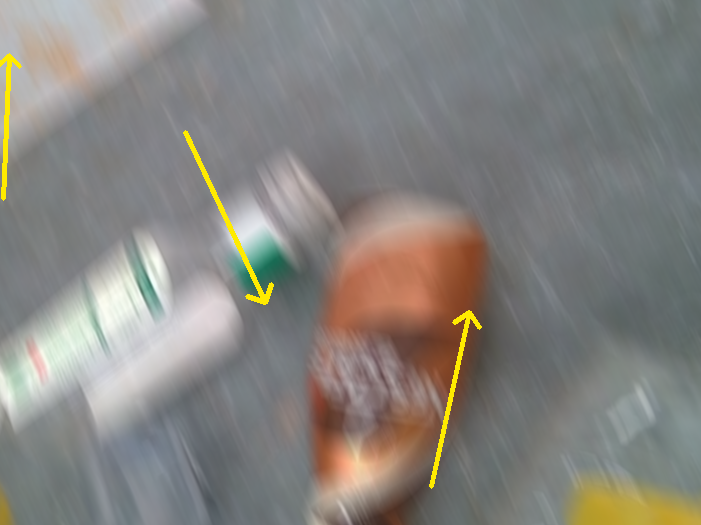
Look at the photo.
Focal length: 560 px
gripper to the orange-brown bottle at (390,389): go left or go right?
Right
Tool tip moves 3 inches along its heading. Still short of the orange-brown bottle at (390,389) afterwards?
Yes
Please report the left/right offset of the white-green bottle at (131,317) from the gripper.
2.9 inches to the left
